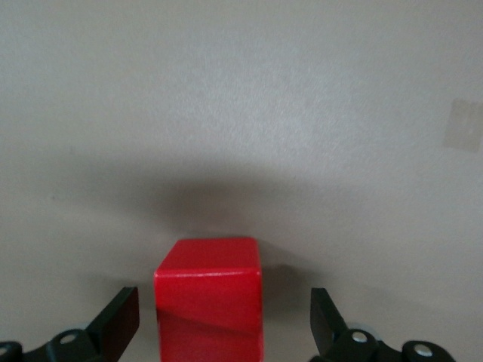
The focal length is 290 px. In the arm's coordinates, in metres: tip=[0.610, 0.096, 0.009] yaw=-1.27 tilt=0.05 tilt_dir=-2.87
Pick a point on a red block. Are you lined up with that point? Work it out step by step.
Red block: pixel (210, 291)
Spot straight below the gripper: (225, 294)
Offset right in the image ≈ -0.005 m
Offset up in the image ≈ 0.017 m
Image right, in the arm's axes = (cos(yaw), sin(yaw)) = (cos(-1.27), sin(-1.27)) = (0.296, -0.955)
Image up, in the arm's axes = (-sin(yaw), cos(yaw)) = (0.955, 0.296)
Move = offset right × image right + offset up × image up = -0.005 × (0.296, -0.955) + 0.017 × (0.955, 0.296) = (0.015, 0.010) m
New position = tip + move = (0.610, 0.096) + (0.015, 0.010) = (0.625, 0.106) m
Length of the move = √(0.015² + 0.010²) = 0.018 m
Lined up (within 0.02 m)? 0.018 < 0.02, so yes
